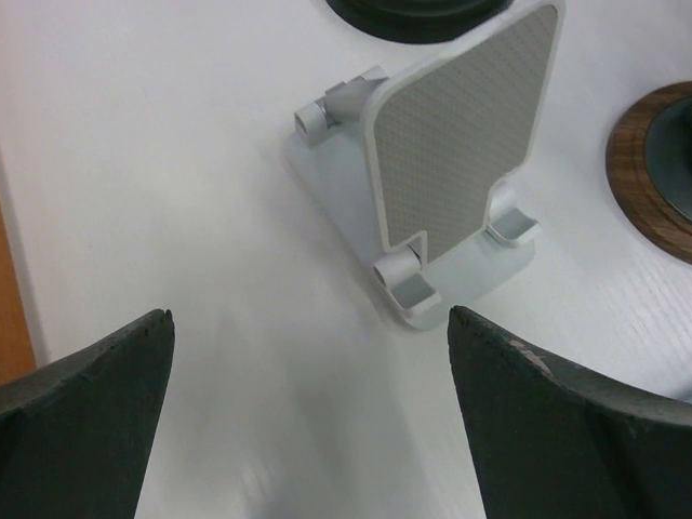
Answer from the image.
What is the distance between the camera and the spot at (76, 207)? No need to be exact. About 213 millimetres.
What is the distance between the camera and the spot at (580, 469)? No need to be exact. About 78 millimetres.
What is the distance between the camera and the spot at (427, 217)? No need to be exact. About 161 millimetres.
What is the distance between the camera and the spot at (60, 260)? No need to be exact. About 205 millimetres.
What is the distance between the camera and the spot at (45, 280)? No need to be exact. About 202 millimetres.
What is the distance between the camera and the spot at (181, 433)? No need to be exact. About 182 millimetres.
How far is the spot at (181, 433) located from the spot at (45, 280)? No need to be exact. About 94 millimetres.
